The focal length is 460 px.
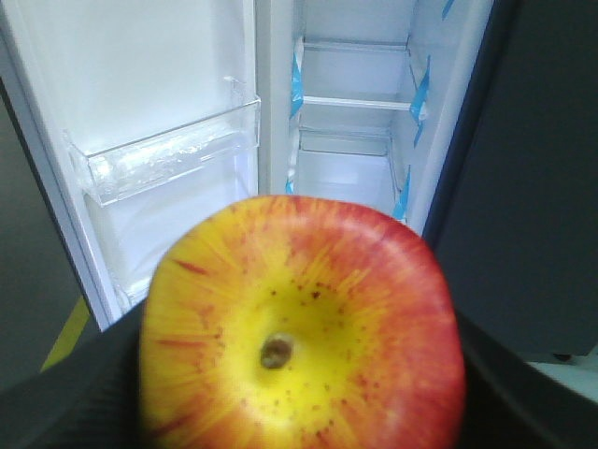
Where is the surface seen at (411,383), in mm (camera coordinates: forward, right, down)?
(74, 18, 28)

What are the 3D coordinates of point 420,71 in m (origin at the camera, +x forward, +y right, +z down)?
(1.077, 0.283, -0.316)

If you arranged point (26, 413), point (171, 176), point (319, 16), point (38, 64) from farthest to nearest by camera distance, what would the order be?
1. point (319, 16)
2. point (171, 176)
3. point (38, 64)
4. point (26, 413)

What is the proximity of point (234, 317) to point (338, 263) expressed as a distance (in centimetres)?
2.3

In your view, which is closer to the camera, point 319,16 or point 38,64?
point 38,64

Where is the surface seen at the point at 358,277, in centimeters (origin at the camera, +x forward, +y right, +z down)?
(8.9, 1.2, 1.3)

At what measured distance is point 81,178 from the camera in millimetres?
626

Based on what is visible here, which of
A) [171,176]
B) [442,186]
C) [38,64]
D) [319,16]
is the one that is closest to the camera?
[38,64]

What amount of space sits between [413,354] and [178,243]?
0.049 metres

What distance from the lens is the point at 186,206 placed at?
32.10 inches

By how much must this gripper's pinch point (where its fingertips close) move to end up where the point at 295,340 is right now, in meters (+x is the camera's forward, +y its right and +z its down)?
(-0.038, 0.000, -0.006)

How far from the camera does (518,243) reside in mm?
967

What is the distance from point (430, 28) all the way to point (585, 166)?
17.25 inches

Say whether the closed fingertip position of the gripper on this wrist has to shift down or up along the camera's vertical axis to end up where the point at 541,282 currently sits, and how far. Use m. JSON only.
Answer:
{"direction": "down", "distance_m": 0.134}

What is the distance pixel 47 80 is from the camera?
0.545 meters

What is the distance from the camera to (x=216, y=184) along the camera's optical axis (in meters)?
0.829

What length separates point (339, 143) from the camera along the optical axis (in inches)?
55.82

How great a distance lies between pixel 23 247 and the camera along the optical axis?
5.013 feet

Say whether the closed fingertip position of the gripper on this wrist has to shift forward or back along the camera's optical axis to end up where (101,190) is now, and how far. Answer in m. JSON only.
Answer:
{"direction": "forward", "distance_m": 0.485}

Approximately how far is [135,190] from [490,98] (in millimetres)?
583

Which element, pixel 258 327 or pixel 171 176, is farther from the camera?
pixel 171 176

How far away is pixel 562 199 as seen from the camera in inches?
34.75

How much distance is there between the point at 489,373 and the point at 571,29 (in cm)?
76.7

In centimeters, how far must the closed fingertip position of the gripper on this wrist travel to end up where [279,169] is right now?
87.2

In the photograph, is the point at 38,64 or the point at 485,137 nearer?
the point at 38,64

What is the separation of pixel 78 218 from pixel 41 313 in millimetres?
835

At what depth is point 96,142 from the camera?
25.58 inches
